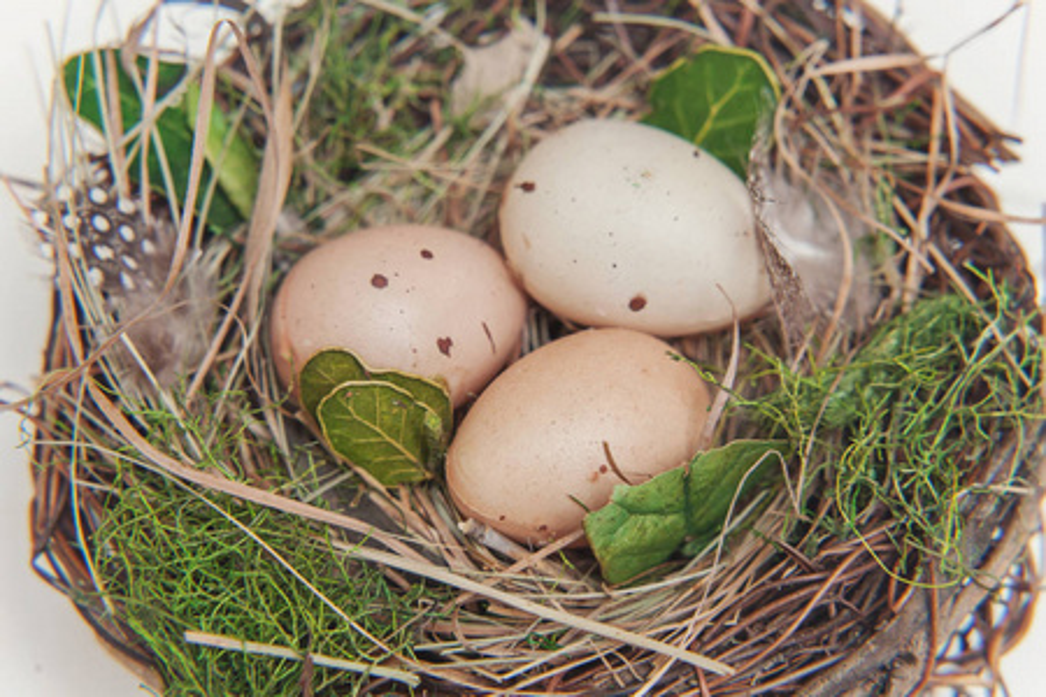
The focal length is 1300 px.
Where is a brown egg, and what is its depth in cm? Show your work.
Location: (572, 430)
Edge pixels: (454, 498), (691, 368)
Apparent size = √((691 − 454)² + (498 − 368)²) = 270 px
Actual size ≈ 5.0 cm
Distance = focal length × actual size / apparent size = 1300 × 5.0 / 270 = 24.1 cm
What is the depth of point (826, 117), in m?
0.28
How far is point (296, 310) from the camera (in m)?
0.25
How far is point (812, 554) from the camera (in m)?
0.24
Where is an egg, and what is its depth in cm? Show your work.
Location: (633, 231)
Edge pixels: (507, 187), (768, 282)
Apparent size = √((768 − 507)² + (282 − 187)²) = 278 px
Actual size ≈ 5.3 cm
Distance = focal length × actual size / apparent size = 1300 × 5.3 / 278 = 24.8 cm
